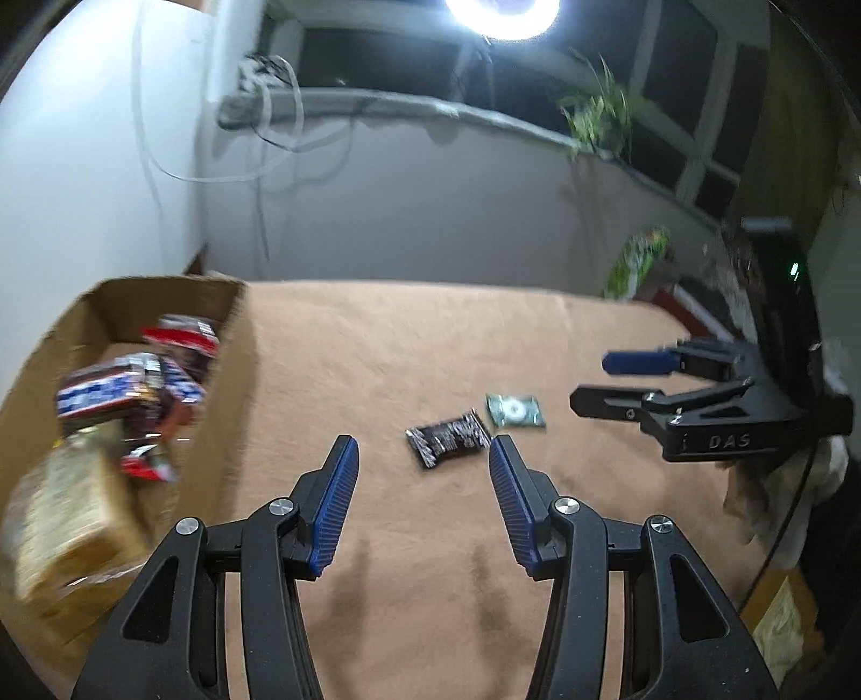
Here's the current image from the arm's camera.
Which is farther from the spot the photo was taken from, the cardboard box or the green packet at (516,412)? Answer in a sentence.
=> Comparing how far the cardboard box and the green packet at (516,412) are from the camera, the farther is the green packet.
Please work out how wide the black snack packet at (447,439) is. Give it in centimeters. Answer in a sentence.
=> The breadth of the black snack packet at (447,439) is about 2.4 centimeters.
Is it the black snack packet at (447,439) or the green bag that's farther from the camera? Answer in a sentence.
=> Of the pair the black snack packet at (447,439) and the green bag, the one farther out is the green bag.
